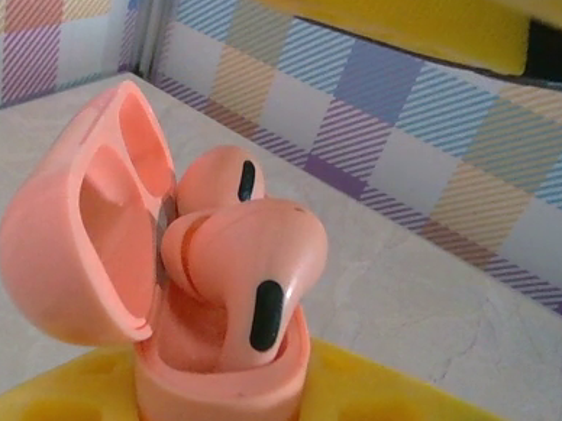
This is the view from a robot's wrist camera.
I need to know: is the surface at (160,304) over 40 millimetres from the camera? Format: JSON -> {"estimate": true}
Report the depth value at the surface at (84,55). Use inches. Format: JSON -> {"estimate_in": 29.0}
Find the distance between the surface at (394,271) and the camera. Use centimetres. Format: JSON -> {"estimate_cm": 61.4}
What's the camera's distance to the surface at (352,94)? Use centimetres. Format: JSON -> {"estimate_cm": 73.6}
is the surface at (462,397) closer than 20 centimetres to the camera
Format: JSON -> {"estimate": false}
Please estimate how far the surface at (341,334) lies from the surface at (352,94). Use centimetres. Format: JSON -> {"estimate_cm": 34.2}
